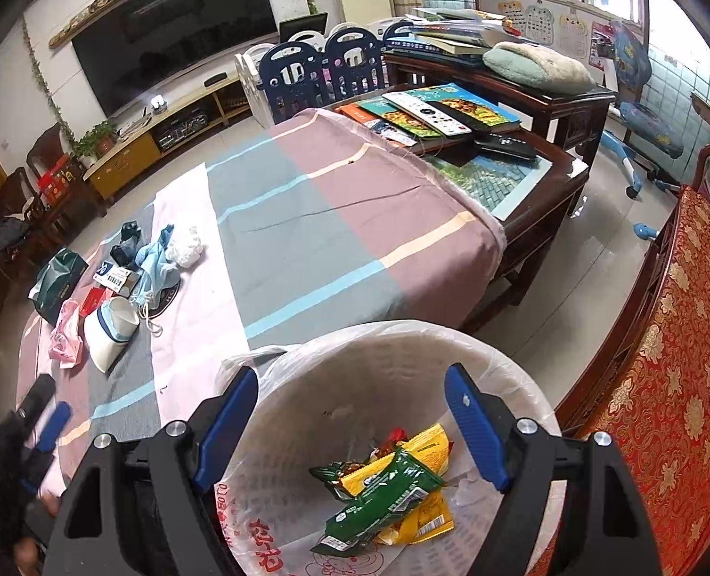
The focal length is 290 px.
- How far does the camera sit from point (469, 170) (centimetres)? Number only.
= 38
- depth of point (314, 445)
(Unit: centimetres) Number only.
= 32
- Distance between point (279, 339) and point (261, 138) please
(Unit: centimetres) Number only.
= 49
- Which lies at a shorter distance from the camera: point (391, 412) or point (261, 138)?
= point (391, 412)
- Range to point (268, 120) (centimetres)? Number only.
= 152
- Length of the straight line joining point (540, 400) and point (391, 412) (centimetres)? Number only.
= 22
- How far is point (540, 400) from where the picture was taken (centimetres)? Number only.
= 19
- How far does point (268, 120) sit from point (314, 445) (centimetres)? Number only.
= 179
